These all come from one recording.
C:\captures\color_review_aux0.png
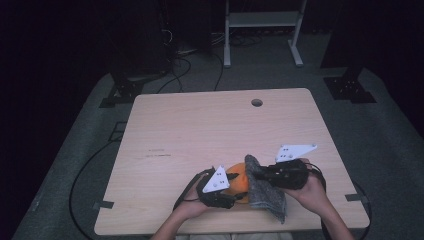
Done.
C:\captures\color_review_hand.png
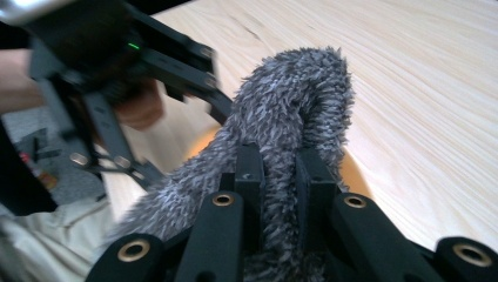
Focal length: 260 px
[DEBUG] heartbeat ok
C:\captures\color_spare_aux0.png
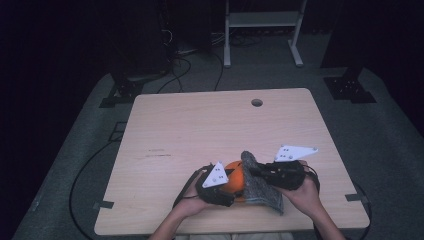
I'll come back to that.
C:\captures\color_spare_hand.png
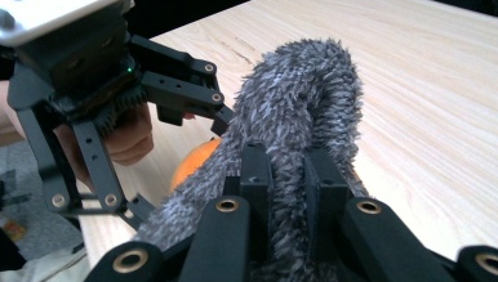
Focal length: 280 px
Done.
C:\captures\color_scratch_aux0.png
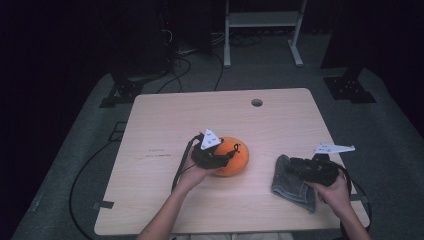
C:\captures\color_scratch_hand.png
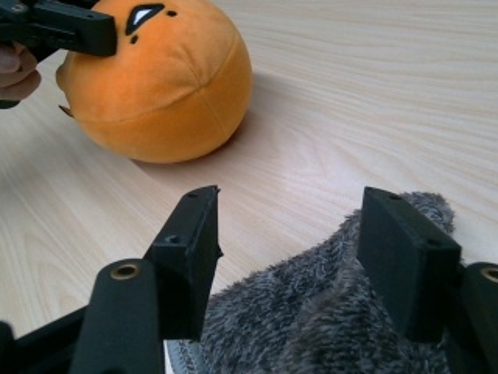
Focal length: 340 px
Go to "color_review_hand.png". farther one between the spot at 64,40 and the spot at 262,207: spot at 64,40
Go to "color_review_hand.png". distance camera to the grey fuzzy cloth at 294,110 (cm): 9.4
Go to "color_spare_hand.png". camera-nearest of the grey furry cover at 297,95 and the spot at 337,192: spot at 337,192
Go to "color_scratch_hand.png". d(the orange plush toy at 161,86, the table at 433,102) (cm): 17.5
